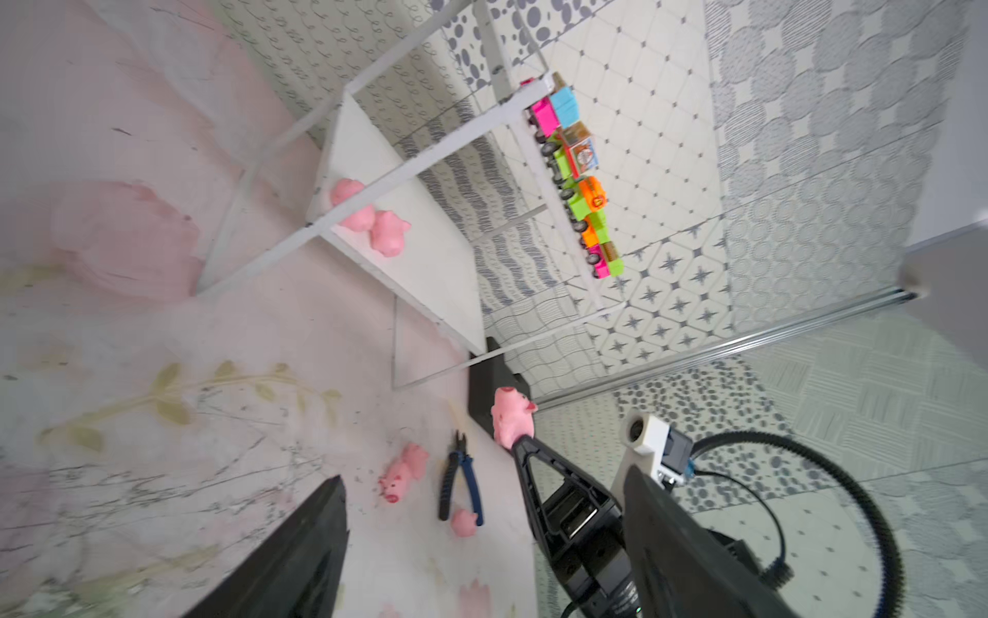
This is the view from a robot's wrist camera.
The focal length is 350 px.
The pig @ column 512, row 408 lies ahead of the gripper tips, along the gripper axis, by 6 in.
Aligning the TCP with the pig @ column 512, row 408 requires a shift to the right.
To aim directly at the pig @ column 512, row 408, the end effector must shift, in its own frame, down.
